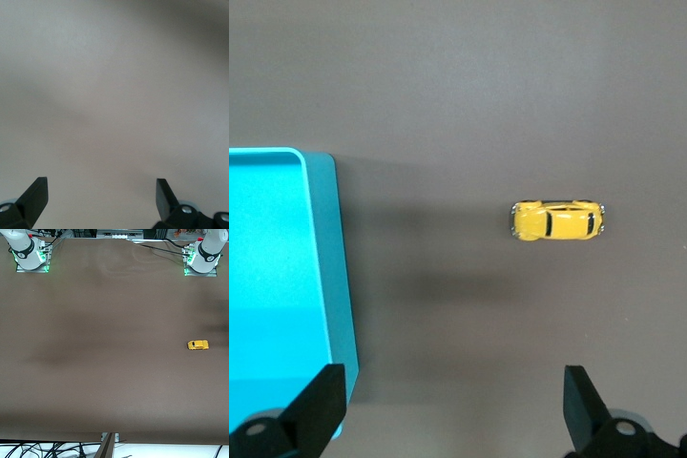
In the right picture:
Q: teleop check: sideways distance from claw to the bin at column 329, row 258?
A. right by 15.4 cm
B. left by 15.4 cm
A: B
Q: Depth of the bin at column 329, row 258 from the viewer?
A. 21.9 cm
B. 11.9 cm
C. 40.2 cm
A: C
